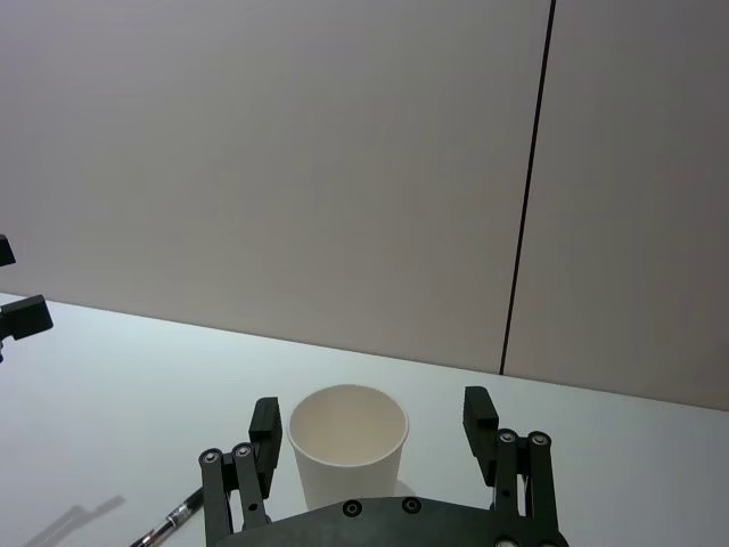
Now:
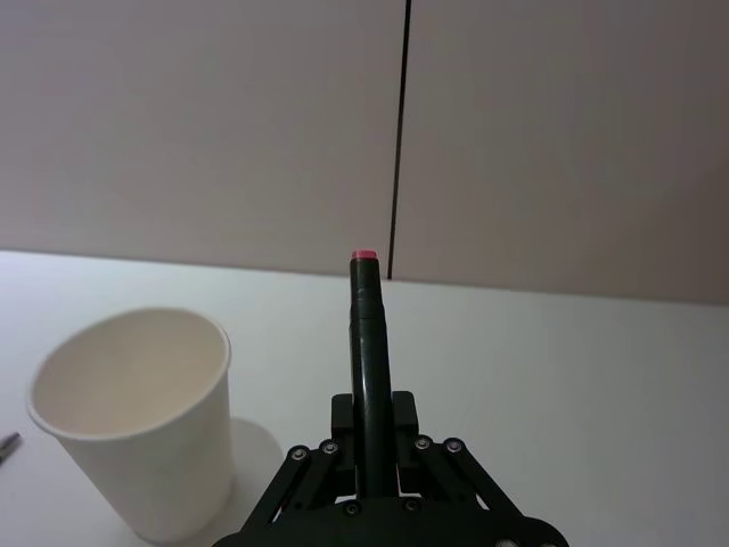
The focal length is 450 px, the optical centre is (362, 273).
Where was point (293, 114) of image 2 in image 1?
[439, 241]
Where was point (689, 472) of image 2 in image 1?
out of view
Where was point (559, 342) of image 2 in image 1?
[660, 446]
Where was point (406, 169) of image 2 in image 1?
[524, 286]
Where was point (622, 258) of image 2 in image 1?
[722, 376]
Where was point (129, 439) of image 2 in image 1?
[355, 462]
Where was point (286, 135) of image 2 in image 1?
[432, 255]
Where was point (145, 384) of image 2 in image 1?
[339, 432]
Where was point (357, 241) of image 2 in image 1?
[478, 339]
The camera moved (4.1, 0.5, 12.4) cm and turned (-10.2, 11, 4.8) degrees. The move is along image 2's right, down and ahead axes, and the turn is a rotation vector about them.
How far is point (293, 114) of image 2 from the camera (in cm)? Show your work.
In image 1: (439, 241)
Lens distortion: small
Without the rotation = (439, 241) rotated by (10.2, -11, -4.8) degrees = (346, 157)
Shift in x = 346 - 293 = 53 px
Pixels from centre = 346 - 362 = -16 px
Depth = (focal length * move right - pixels from centre * move ahead) / shift = (450 * 4.1 - (-16) * 12.4) / 53 = (1845 - (-198.4)) / 53 = 2043.4 / 53 = 38.6 cm
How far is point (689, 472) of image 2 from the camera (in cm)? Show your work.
In image 1: out of view, so can't triangulate
Estimated depth ~ 30.8 cm
